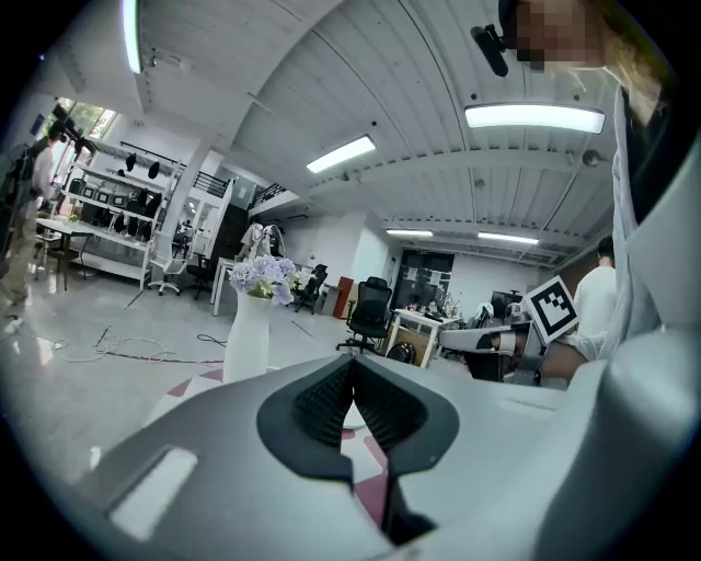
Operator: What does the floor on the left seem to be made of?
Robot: Smooth, polished concrete or similar
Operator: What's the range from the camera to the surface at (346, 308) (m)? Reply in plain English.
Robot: 3.79 metres, roughly.
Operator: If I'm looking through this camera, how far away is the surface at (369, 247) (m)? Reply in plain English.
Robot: 4.36 metres from the camera.
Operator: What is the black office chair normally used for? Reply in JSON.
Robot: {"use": "sitting at a desk"}
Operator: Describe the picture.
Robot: A wide, fisheye view from a gripper shows a bright workshop-like room with purple flowers, desks, office chairs, shelves and a few people.
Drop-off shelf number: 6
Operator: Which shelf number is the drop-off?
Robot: The drop-off is shelf number 6.
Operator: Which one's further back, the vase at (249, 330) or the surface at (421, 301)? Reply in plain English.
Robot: It's the surface at (421, 301).
